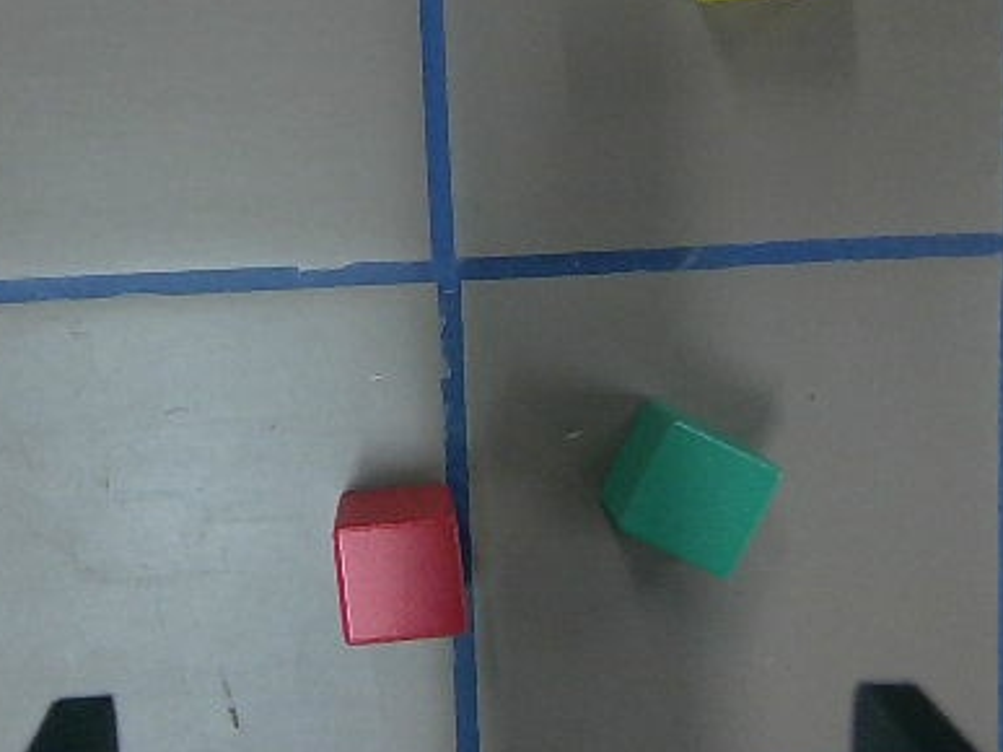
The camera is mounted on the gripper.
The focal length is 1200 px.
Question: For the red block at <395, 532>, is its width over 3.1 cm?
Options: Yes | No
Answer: Yes

